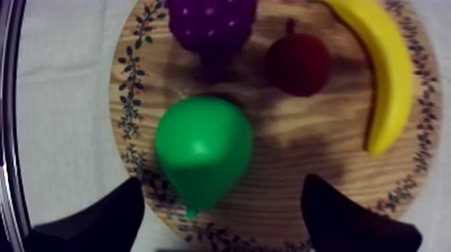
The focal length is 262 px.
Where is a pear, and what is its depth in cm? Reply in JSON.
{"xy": [203, 149], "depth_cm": 14.5}
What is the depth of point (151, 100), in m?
0.198
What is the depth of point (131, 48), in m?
0.196
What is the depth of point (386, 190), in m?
0.195
